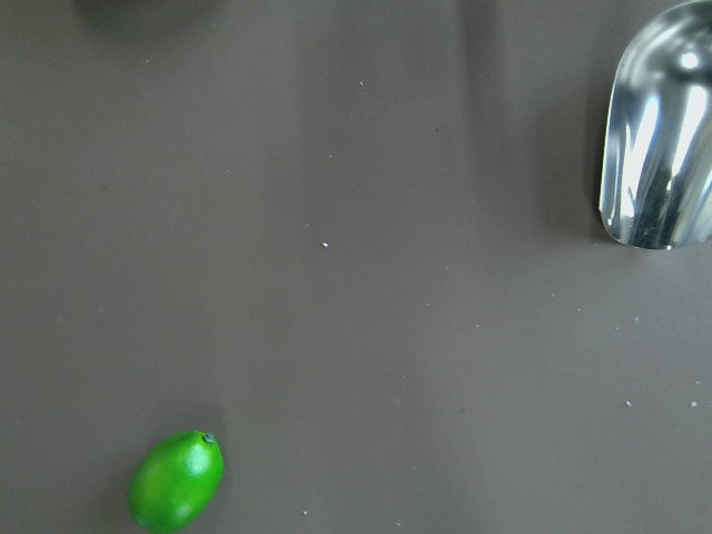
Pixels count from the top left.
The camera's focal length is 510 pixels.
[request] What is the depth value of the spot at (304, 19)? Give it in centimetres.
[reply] Approx. 38 centimetres
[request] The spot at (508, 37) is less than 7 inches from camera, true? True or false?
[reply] False
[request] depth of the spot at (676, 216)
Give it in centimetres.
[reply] Approx. 32 centimetres
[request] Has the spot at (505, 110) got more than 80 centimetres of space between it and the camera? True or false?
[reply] False
